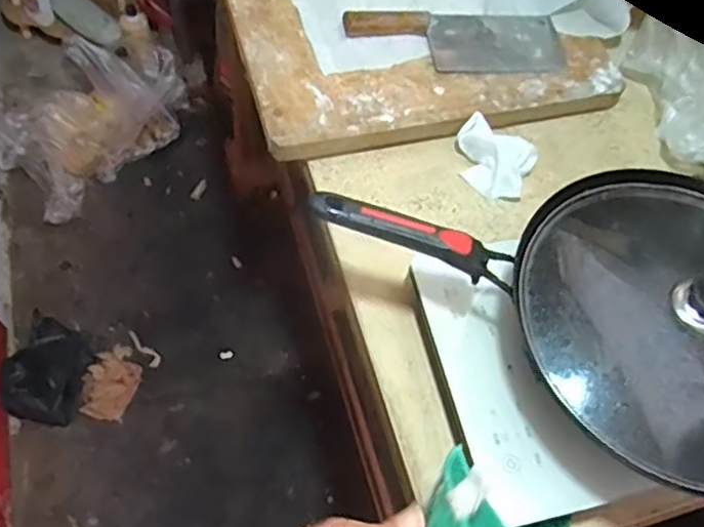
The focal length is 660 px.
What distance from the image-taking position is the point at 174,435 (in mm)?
1387

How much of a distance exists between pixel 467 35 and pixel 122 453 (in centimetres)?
105.5

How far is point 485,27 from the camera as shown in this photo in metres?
0.896

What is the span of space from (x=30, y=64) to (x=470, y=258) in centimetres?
179.6

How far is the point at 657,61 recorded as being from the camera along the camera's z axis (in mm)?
896

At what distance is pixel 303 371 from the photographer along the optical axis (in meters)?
1.473

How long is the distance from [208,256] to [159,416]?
0.398 m

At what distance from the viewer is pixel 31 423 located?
1344mm

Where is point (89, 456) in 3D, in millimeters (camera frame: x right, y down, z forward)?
(-539, 397, 1349)

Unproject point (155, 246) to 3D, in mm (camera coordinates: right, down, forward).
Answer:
(-477, -41, 1592)

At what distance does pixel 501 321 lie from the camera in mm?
669

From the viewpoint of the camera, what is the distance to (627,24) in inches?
36.33

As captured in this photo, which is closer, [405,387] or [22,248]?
[405,387]

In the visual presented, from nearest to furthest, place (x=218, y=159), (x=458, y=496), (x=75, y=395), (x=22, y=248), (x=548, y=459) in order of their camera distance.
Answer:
(x=458, y=496) < (x=548, y=459) < (x=75, y=395) < (x=22, y=248) < (x=218, y=159)

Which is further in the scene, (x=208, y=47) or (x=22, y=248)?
(x=208, y=47)

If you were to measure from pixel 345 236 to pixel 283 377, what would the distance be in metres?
0.779

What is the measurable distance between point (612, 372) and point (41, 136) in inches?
57.22

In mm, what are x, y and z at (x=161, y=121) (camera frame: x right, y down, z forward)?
(-501, -373, 1726)

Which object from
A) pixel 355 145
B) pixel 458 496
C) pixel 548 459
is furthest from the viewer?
pixel 355 145

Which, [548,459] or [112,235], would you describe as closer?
[548,459]

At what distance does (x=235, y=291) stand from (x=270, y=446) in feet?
1.252

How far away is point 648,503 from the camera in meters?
0.638

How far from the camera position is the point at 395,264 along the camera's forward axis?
2.452 ft
